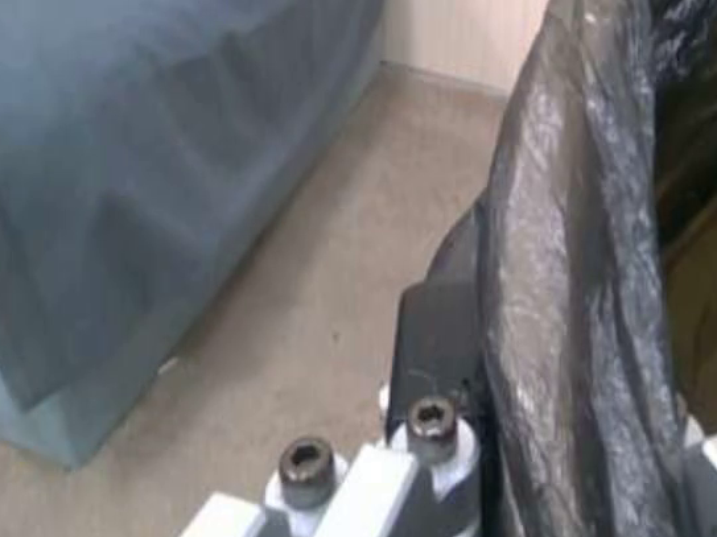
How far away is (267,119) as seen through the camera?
67.6 centimetres

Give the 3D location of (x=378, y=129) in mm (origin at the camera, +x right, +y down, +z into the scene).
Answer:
(35, -166, 1048)

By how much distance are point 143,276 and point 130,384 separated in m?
0.160

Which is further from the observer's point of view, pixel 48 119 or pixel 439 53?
pixel 439 53

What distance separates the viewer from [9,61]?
1.508ft

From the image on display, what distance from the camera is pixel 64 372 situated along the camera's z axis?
51.5 cm

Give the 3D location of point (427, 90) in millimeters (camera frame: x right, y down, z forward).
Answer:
(124, -235, 1140)

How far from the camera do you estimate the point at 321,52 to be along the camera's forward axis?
2.596 ft

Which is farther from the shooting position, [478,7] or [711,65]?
[478,7]

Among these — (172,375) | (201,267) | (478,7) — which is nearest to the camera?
(201,267)

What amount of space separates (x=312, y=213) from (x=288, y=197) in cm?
4.5

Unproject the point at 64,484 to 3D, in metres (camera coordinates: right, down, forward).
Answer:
(-0.260, 0.146, 0.630)

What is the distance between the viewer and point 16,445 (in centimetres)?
64.9

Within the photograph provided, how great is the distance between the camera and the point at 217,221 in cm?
61.0

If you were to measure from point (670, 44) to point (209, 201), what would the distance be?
482 mm

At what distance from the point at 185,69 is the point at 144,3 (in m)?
0.049

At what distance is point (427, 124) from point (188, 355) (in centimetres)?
50.7

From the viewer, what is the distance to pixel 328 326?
0.757 m

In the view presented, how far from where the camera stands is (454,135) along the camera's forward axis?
103.8 centimetres

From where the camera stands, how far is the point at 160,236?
539 millimetres

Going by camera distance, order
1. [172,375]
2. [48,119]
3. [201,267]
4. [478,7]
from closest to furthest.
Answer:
[48,119], [201,267], [172,375], [478,7]

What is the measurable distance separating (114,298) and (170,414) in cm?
18.3

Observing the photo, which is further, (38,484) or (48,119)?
(38,484)
